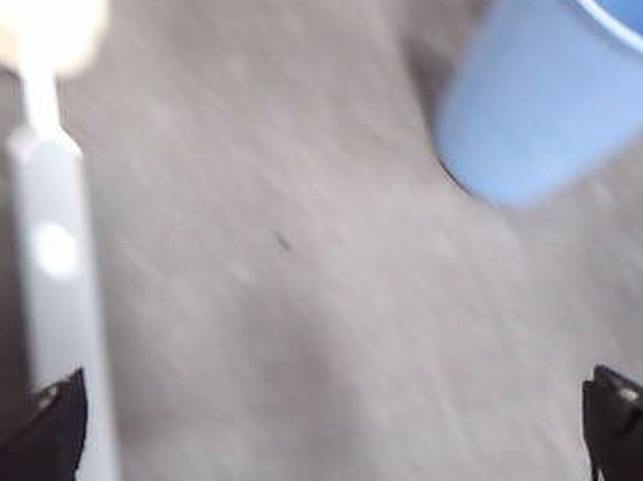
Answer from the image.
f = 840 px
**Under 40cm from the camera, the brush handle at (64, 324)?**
yes

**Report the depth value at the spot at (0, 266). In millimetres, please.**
about 263mm

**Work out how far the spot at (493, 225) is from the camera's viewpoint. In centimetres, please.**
about 33.2cm

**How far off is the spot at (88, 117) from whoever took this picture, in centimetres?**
about 29.9cm

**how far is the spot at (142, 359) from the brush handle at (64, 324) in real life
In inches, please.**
about 1.1in

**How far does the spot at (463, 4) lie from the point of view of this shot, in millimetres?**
about 390mm

